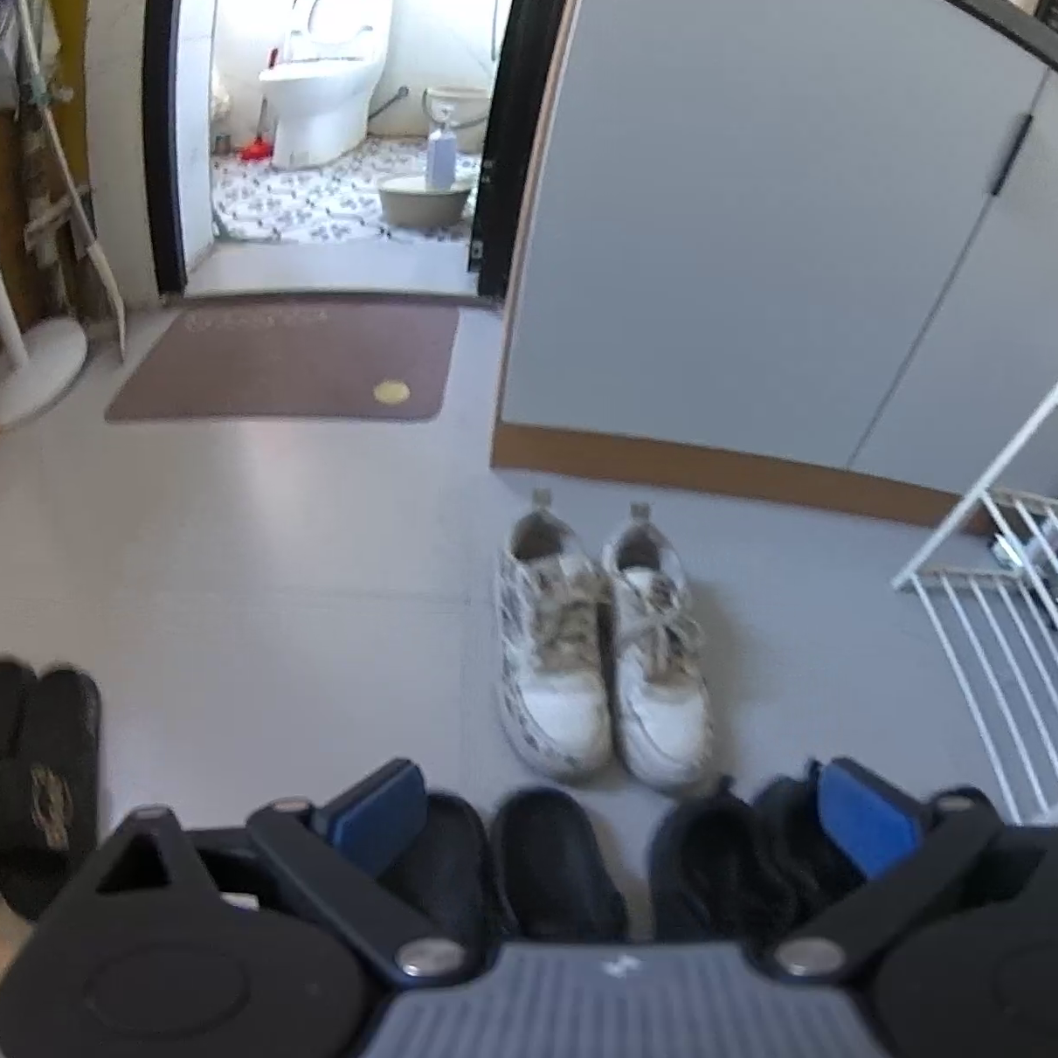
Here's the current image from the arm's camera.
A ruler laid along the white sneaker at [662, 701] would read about 305 mm.
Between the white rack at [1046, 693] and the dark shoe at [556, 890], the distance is 799 mm.
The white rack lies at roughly 850 mm from the camera.
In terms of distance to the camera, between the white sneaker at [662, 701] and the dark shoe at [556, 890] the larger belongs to the white sneaker.
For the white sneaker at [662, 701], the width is 88 mm.
